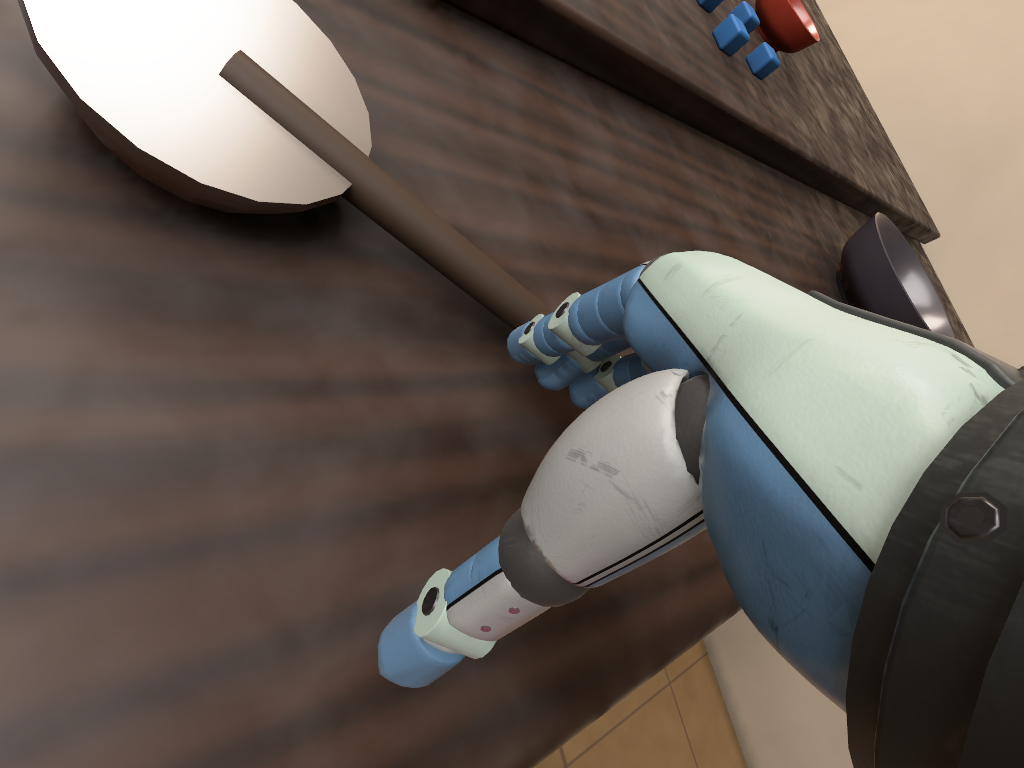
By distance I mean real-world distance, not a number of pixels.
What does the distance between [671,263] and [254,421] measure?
11.5 centimetres

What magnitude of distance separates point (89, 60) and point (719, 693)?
1792mm

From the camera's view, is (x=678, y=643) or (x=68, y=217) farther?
(x=678, y=643)

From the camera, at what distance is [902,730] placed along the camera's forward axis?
39mm

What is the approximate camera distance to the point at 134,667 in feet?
0.372

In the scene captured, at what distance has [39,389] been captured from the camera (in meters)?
0.120

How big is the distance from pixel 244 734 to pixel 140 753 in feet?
0.064

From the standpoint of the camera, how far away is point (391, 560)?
0.156 metres

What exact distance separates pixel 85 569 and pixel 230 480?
0.033 m

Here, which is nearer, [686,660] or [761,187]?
[761,187]

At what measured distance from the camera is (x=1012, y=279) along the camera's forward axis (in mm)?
1008

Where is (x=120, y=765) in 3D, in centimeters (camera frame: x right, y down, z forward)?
(-7.8, 7.6, 10.7)

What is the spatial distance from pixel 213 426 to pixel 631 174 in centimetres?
29.9

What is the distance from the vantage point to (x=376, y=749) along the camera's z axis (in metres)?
0.136

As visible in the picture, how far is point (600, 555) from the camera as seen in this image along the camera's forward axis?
8.3cm

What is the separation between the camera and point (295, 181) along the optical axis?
15.6 cm

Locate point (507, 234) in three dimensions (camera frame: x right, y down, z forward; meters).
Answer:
(-0.002, -0.069, 0.245)

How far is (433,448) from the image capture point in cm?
17.9

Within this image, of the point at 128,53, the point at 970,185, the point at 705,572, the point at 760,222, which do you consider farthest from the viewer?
the point at 970,185

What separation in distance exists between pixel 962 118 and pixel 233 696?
1.448 m

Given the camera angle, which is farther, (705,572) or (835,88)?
(835,88)

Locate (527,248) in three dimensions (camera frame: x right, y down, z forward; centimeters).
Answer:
(0.7, -6.4, 25.1)

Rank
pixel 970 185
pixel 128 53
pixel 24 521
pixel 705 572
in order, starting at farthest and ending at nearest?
pixel 970 185 → pixel 705 572 → pixel 128 53 → pixel 24 521
